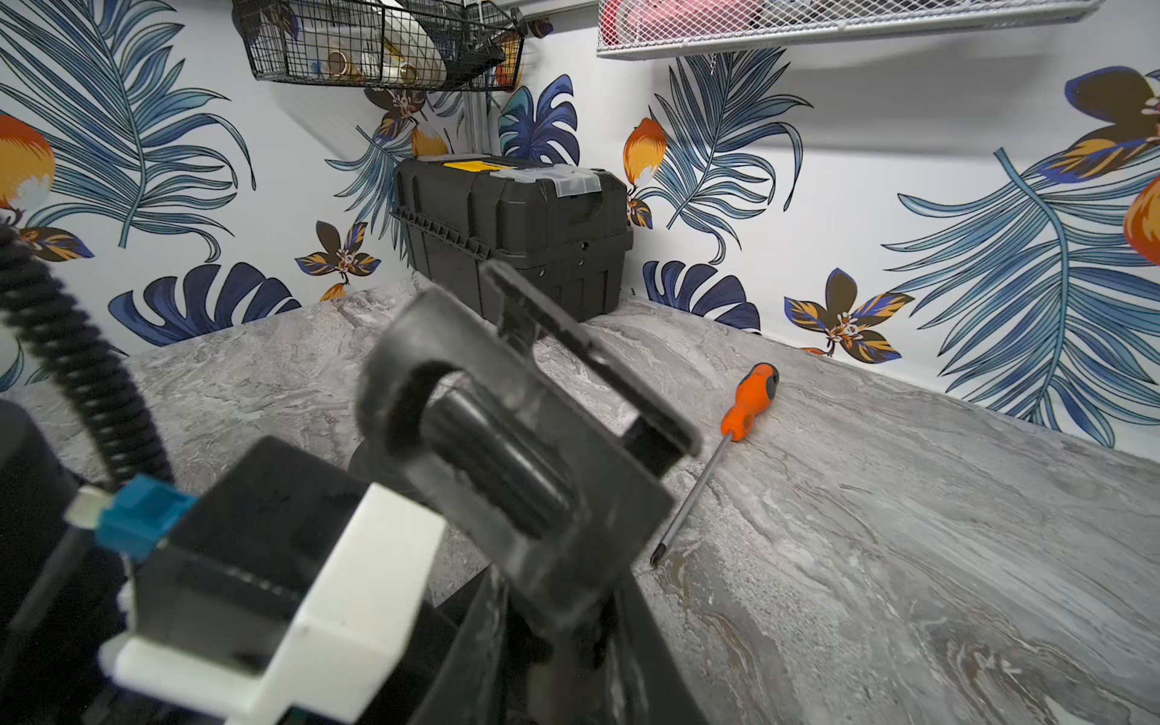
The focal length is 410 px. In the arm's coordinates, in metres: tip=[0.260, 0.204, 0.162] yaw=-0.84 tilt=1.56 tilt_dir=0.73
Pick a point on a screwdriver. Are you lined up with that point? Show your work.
Screwdriver: pixel (759, 386)
Going straight down, the gripper lands: below the image
Error right in the image ≈ 0.190 m
Error up in the image ≈ 0.281 m
Image right, in the arm's axes = (cos(yaw), sin(yaw)) = (cos(-0.84), sin(-0.84)) = (0.667, -0.745)
Image up, in the arm's axes = (-sin(yaw), cos(yaw)) = (0.745, 0.667)
Move = error right * image right + error up * image up = 0.190 * (0.667, -0.745) + 0.281 * (0.745, 0.667) = (0.336, 0.046) m
New position = tip + move = (0.260, 0.204) + (0.336, 0.046) = (0.596, 0.250) m
Distance to move = sqrt(0.336^2 + 0.046^2) = 0.339 m
Lined up (within 0.02 m)? 0.339 >= 0.02, so no
